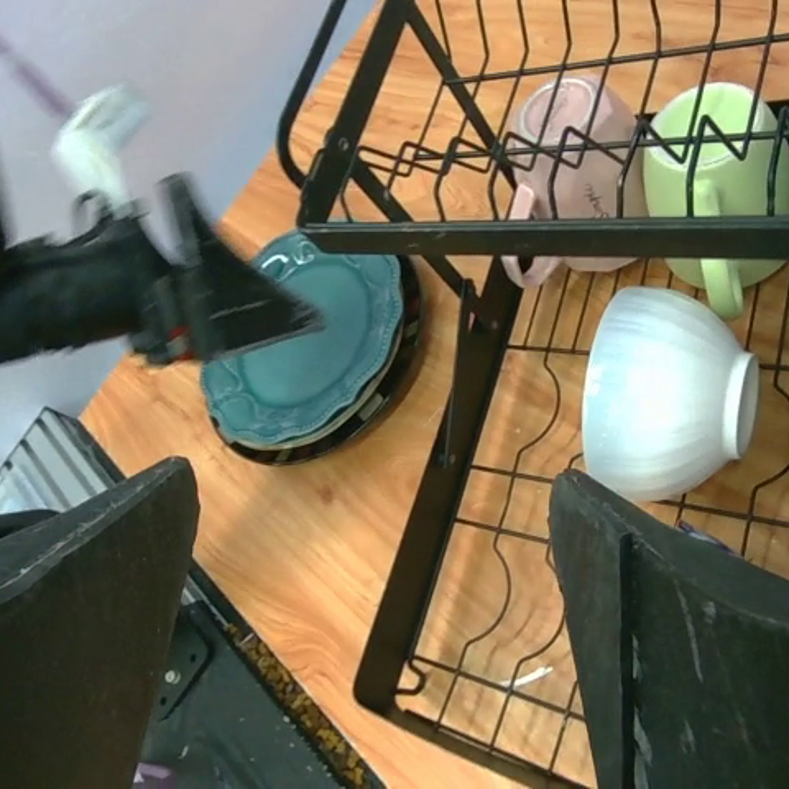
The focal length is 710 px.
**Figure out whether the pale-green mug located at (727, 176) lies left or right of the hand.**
right

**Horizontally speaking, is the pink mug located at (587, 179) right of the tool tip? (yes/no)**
Yes

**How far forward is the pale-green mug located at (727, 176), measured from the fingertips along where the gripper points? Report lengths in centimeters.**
22.9

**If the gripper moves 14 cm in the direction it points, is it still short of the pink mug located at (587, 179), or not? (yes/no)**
Yes

